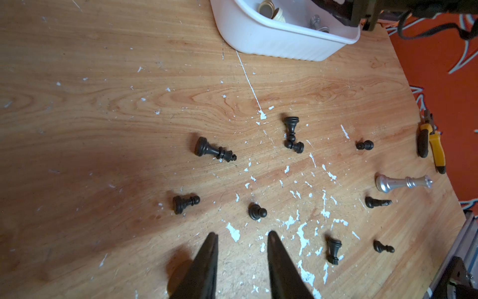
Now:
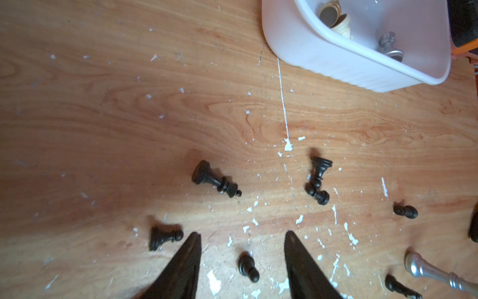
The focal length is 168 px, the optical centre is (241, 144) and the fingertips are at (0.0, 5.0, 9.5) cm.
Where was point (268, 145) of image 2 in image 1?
[247, 118]
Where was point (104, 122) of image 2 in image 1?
[113, 126]
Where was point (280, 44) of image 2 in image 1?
[235, 39]
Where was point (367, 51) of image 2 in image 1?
[299, 28]
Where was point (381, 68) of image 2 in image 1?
[313, 39]
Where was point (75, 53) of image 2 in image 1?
[76, 77]
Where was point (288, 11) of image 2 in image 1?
[235, 12]
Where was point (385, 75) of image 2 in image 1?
[318, 45]
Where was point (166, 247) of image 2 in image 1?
[188, 213]
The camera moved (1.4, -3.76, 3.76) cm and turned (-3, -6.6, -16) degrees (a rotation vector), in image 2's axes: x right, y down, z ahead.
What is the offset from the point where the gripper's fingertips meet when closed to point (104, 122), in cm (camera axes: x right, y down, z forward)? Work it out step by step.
In image 1: (113, 126)
Lens distortion: small
Corrected for the turn = (113, 126) rotated by (3, 6.6, 16) degrees = (150, 89)
Parallax in x = 150 − 104 = 46 px
Pixels from centre = 150 − 241 = -91 px
Depth = (focal length × move right − pixels from centre × move ahead) / parallax = (168 × 1.4 − (-91) × 3.76) / 46 = (235.2 − (-342.16)) / 46 = 577.36 / 46 = 12.6 cm
Right of the camera = (x − centre x) × depth / focal length = (104 − 241) × 12.6 / 168 = -10.3 cm
Down from the camera = (y − centre y) × depth / focal length = (122 − 144) × 12.6 / 168 = -1.6 cm
From the fingertips = (right, down, depth) − fingertips = (-10.3, -1.6, 12.6) − (0.0, 5.0, 9.5) = (-10.3, -6.6, 3.1) cm
Between the fingers? no
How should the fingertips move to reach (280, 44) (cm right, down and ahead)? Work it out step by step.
In image 1: (235, 39)
Lens distortion: small, but non-square pixels can throw off triangulation
Depth ≈ 16.6 cm
Right of the camera ≈ 3.8 cm
Down from the camera ≈ -9.2 cm
From the fingertips = (right, down, depth) − fingertips = (3.8, -9.2, 16.6) − (0.0, 5.0, 9.5) = (3.8, -14.2, 7.1) cm
Between the fingers? no
